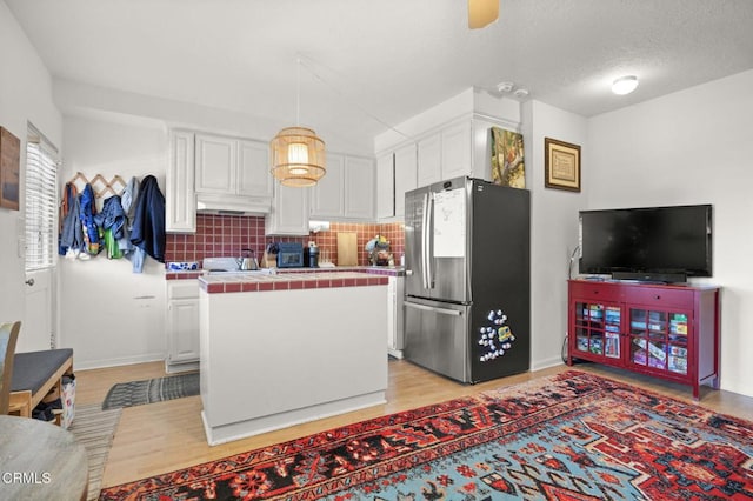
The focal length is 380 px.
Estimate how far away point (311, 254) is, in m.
4.68
